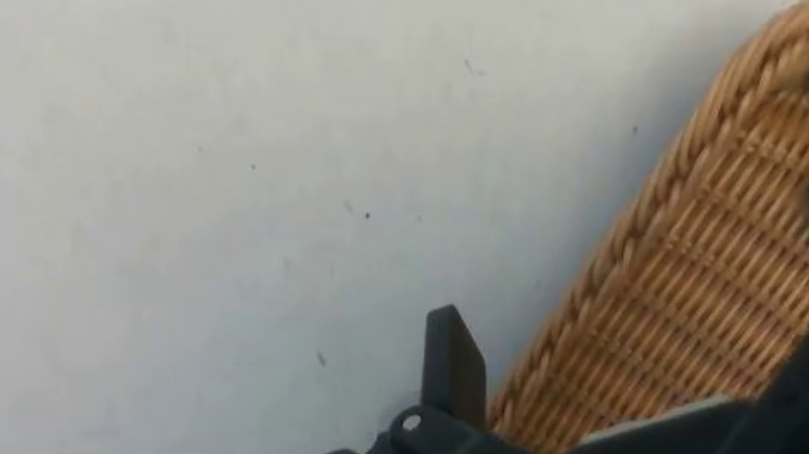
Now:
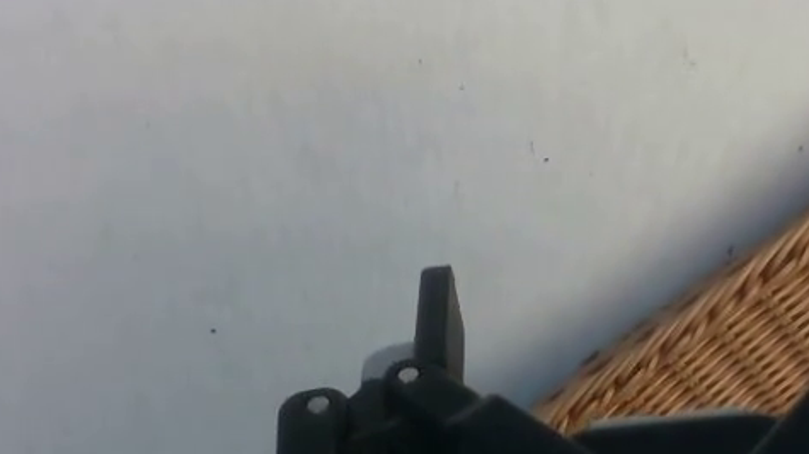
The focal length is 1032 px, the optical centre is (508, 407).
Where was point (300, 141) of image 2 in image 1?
[119, 258]
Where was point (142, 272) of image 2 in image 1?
[25, 421]
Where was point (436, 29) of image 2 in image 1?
[205, 111]
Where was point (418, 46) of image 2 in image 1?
[194, 134]
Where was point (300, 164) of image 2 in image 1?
[128, 280]
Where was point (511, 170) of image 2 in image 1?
[336, 232]
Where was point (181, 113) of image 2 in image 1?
[0, 261]
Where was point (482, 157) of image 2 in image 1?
[301, 226]
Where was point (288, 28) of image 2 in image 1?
[64, 152]
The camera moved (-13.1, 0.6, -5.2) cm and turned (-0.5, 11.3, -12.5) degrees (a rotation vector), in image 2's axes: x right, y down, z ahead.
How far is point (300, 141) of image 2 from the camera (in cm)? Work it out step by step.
Match in image 1: (119, 258)
Lens distortion: small
Corrected for the turn = (119, 258) rotated by (0.5, -11.3, 12.5) degrees = (-86, 121)
Disparity in x = -86 − 300 = -386 px
Pixels from centre = -86 − 508 = -594 px
Depth = (focal length × move right − pixels from centre × move ahead) ÷ disparity = (1032 × (-13.1) − (-594) × (-5.2)) ÷ (-386) = (-13519.2 − 3088.8) ÷ (-386) = -16608 ÷ (-386) = 43.0 cm
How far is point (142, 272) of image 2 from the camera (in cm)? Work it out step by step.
Match in image 1: (25, 421)
Lens distortion: small
Corrected for the turn = (25, 421) rotated by (0.5, -11.3, 12.5) degrees = (-240, 271)
Disparity in x = -240 − 142 = -382 px
Pixels from centre = -240 − 508 = -748 px
Depth = (focal length × move right − pixels from centre × move ahead) ÷ disparity = (1032 × (-13.1) − (-748) × (-5.2)) ÷ (-382) = (-13519.2 − 3889.6) ÷ (-382) = -17408.8 ÷ (-382) = 45.6 cm
